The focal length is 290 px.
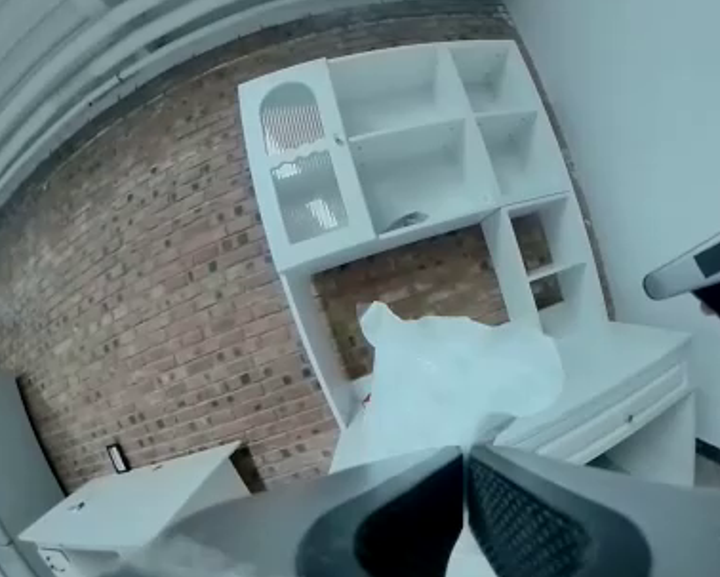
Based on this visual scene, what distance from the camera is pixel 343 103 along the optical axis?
3.471 feet

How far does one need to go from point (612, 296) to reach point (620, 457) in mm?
740

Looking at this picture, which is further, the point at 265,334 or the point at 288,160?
the point at 265,334

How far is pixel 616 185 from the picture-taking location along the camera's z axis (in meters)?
0.810

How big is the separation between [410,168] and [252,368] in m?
0.994

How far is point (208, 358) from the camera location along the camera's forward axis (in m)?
1.196

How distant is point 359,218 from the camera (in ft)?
2.669

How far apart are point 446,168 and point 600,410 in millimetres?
957

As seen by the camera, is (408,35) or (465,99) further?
(408,35)

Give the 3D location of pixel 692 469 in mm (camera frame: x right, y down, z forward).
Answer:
(964, 585, 394)

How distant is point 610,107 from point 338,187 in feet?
3.497

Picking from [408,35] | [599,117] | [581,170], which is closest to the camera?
[599,117]

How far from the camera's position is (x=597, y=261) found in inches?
38.74

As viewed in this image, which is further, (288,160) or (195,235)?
(195,235)

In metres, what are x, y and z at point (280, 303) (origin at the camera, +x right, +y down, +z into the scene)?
(-0.309, 0.058, 1.163)

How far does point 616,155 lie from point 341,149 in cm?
102.8

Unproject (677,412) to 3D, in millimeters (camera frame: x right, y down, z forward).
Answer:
(863, 366, 444)

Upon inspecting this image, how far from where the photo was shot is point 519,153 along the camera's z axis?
3.097 ft

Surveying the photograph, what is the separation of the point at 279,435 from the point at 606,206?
1.705m

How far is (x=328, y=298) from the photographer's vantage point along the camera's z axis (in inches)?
44.94

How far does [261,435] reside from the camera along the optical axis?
1.171 m

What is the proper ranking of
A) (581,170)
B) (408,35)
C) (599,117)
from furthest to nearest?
(408,35)
(581,170)
(599,117)

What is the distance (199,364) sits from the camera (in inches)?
47.25
